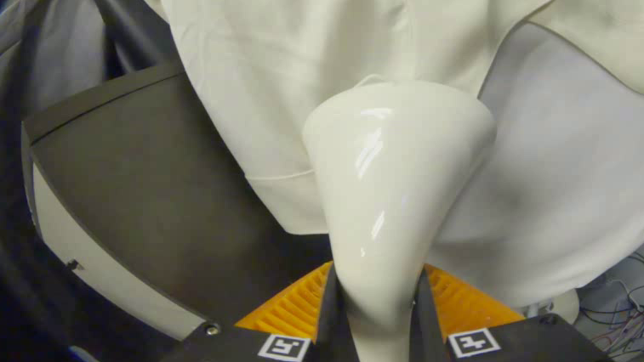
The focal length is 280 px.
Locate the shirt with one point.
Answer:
(306, 5)

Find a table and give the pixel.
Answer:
(153,192)

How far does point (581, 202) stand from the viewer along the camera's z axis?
14.1 centimetres

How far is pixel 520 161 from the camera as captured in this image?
14.6 centimetres

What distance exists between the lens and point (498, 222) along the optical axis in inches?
6.41

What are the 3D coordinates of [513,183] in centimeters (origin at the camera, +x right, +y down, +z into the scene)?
(12.4, 0.5, 15.2)

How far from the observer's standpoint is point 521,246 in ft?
0.526

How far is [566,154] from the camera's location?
0.136 meters

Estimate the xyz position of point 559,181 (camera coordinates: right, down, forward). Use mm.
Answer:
(162, 6, 142)

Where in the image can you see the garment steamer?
(396, 192)

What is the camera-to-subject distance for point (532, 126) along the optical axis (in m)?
0.137

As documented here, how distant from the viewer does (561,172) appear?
140 millimetres

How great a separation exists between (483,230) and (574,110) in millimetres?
119

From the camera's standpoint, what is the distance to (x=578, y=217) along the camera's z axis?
14.3 cm
